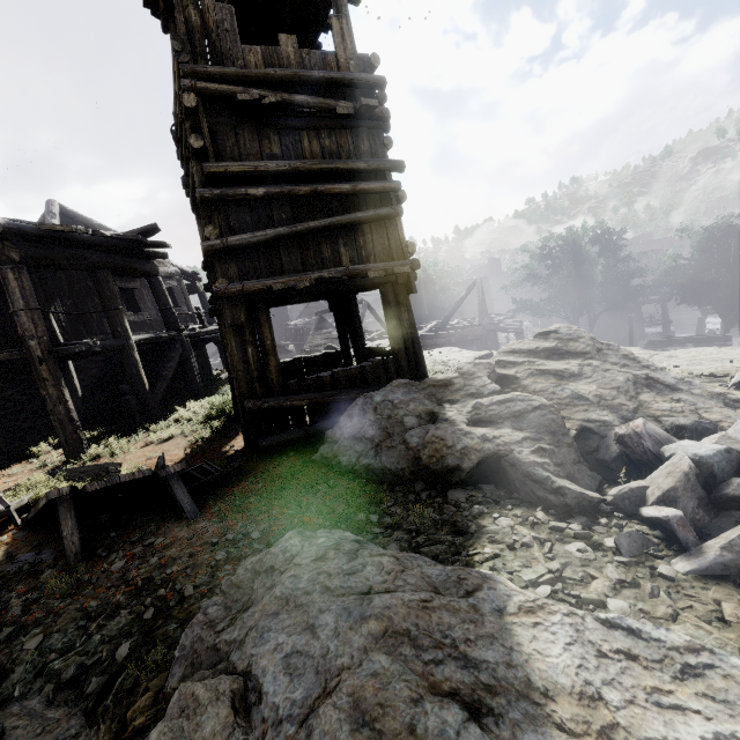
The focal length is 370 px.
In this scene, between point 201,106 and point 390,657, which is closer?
point 390,657

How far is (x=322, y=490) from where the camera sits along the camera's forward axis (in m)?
4.89

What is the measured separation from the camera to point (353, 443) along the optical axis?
5605 mm

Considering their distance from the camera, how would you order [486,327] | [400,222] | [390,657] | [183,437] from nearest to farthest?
[390,657] < [400,222] < [183,437] < [486,327]

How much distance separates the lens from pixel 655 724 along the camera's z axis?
52.3 inches

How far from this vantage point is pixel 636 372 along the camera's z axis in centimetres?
498

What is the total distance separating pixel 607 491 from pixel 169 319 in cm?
1250

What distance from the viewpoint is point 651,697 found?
141 cm

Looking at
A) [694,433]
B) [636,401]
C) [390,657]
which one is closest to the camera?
[390,657]

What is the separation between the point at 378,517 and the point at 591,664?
8.75ft

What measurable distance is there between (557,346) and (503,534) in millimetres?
3416

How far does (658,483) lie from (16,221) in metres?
11.2

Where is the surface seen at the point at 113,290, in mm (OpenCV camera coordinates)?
(-6787, -2099, 9805)

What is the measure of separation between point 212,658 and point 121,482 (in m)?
3.39

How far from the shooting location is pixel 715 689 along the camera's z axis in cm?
142

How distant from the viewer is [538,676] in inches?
58.9

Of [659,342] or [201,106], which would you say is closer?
[201,106]

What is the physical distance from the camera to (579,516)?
3461 millimetres

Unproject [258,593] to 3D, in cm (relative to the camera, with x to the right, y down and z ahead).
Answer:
(-73, 146, 242)

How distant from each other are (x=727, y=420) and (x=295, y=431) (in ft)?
19.4

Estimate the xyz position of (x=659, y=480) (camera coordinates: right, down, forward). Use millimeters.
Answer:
(2628, 1002, 3357)

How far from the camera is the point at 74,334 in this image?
36.0 feet

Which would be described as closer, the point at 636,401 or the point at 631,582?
the point at 631,582
